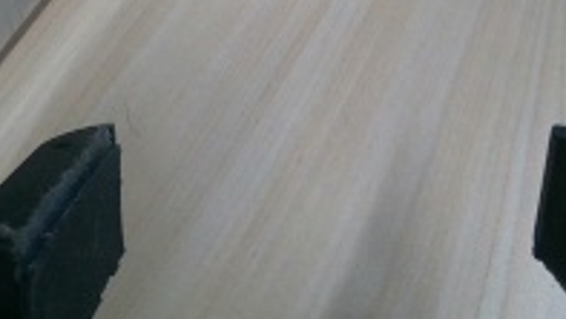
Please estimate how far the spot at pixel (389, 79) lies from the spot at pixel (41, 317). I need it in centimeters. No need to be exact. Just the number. 13
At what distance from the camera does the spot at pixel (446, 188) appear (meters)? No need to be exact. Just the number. 0.16
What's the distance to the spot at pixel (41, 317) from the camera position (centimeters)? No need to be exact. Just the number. 6
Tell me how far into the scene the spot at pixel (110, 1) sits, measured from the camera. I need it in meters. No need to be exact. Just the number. 0.18
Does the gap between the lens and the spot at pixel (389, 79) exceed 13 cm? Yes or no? yes
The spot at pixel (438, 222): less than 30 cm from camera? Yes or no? yes
